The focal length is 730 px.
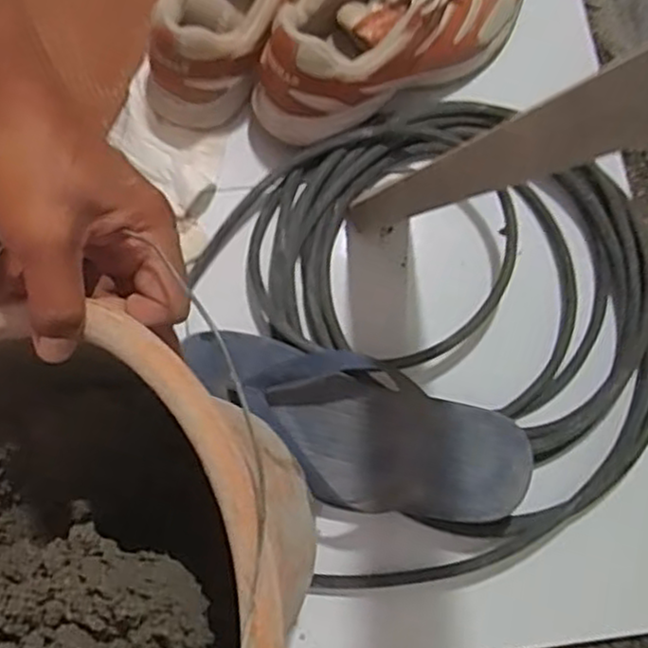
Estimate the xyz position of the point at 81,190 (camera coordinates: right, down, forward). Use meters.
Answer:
(-0.106, -0.058, 0.315)

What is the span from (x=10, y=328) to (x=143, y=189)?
0.315ft

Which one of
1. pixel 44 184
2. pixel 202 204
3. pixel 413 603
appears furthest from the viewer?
pixel 202 204

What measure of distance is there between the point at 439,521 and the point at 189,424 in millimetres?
310

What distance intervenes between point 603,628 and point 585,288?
0.885 ft

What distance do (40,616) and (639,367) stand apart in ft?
1.55

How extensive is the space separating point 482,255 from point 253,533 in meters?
0.39

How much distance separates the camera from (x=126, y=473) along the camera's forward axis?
0.47 m

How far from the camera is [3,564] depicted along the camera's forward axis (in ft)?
1.08

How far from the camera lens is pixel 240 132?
641mm

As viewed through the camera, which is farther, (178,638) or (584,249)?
(584,249)

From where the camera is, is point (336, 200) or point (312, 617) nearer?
point (312, 617)

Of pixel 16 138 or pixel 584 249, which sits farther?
pixel 584 249

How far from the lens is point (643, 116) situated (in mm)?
208

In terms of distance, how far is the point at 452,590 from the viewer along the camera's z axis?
1.832 feet

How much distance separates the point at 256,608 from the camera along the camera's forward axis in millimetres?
303

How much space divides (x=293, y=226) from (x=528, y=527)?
302 millimetres

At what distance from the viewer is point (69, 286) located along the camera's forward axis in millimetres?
317

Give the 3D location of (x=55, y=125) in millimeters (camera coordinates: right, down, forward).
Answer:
(-117, -86, 313)

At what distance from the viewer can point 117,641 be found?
1.040ft

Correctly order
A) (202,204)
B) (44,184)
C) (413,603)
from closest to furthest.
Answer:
1. (44,184)
2. (413,603)
3. (202,204)

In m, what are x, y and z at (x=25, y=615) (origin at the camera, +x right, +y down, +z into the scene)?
(-0.126, 0.123, 0.309)

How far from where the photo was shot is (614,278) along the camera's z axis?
2.024ft
